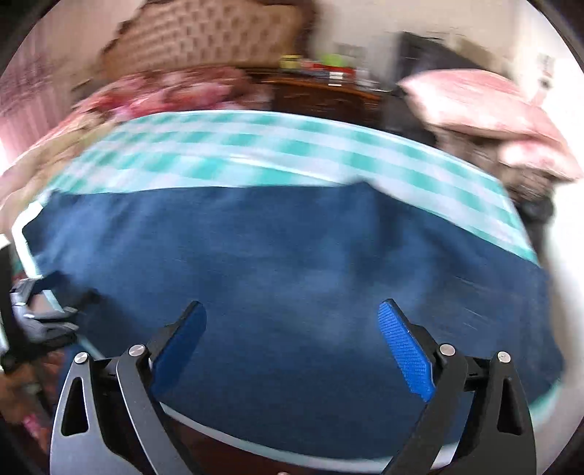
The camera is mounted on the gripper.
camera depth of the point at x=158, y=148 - 15.6 inches
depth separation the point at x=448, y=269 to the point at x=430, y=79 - 15.3 inches
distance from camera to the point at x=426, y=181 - 13.2 inches
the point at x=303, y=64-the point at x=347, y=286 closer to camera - the point at x=347, y=286
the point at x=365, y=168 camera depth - 13.5 inches
